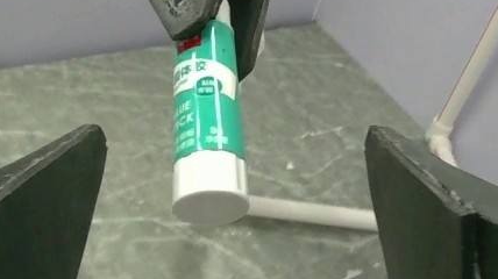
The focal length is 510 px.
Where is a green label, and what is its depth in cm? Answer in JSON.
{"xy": [207, 81], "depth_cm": 14.1}
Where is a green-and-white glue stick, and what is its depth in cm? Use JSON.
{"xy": [211, 201], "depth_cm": 12.5}
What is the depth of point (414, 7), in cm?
86.1
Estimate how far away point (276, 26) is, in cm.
106.3
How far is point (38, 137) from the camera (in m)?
0.695
